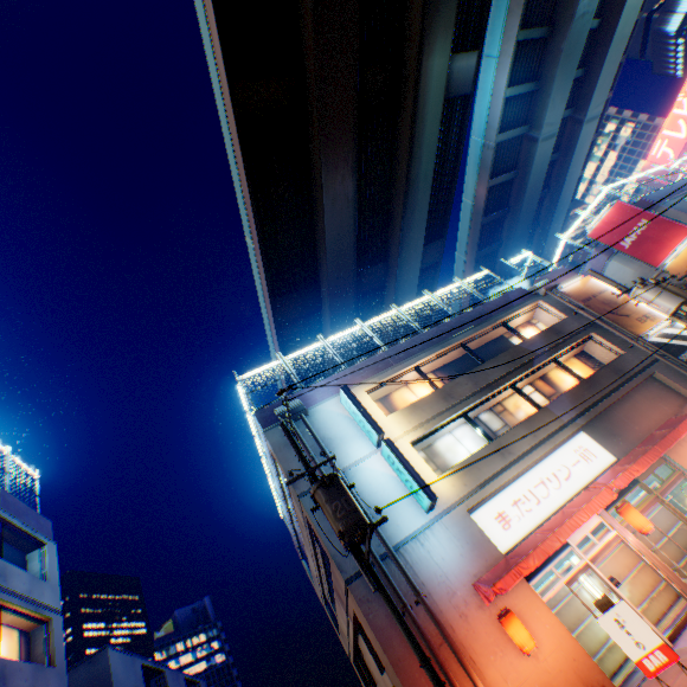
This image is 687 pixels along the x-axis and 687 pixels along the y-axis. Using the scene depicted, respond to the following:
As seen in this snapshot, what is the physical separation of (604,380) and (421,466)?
919 cm

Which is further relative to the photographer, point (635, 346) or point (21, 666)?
point (635, 346)

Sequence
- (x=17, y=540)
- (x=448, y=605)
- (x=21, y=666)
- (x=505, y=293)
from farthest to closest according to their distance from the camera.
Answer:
(x=505, y=293)
(x=17, y=540)
(x=21, y=666)
(x=448, y=605)

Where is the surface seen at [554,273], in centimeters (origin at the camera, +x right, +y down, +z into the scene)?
(1222, -405, 2186)

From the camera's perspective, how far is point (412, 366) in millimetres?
17019

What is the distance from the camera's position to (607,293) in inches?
790

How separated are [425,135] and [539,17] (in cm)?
1091

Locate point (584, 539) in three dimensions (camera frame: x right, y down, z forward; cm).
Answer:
(859, 700, 1332)

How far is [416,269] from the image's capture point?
3349cm

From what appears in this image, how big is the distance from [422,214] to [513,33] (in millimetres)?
12438

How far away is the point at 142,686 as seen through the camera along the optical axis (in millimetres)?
19337

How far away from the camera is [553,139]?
31.1 meters

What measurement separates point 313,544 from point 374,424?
19.3 feet

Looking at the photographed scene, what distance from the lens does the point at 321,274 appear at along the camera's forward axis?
29266 millimetres

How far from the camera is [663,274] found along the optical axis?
51.4 feet

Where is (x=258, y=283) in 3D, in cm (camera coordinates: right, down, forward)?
(-656, -461, 2953)

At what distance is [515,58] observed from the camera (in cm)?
2668

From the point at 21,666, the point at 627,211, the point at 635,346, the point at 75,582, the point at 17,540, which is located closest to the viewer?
the point at 21,666

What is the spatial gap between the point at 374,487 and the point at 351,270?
64.4 ft

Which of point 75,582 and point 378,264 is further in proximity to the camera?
point 75,582

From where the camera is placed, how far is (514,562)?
10471 millimetres

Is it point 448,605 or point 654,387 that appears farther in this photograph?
point 654,387

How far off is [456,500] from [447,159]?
27.1 m
